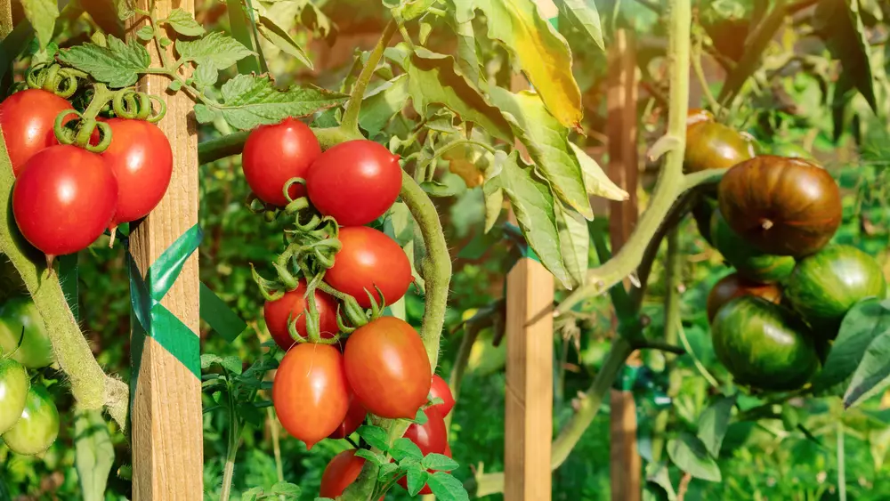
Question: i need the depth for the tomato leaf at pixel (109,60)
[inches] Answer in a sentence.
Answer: The estimated depth of the tomato leaf at pixel (109,60) from the camera is 27.2 in.

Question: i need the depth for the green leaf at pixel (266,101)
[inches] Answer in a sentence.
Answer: The estimated depth of the green leaf at pixel (266,101) from the camera is 27.9 in.

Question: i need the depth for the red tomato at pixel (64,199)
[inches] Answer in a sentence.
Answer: The estimated depth of the red tomato at pixel (64,199) from the camera is 25.1 in.

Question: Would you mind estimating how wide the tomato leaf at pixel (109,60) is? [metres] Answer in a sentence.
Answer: To fit around the tomato leaf at pixel (109,60), the fingers should spread 0.026 m.

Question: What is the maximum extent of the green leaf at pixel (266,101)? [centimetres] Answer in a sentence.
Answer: At its longest, the green leaf at pixel (266,101) measures roughly 8.3 cm.

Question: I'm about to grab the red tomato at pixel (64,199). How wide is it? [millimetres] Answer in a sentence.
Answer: The true width of the red tomato at pixel (64,199) is 53 mm.

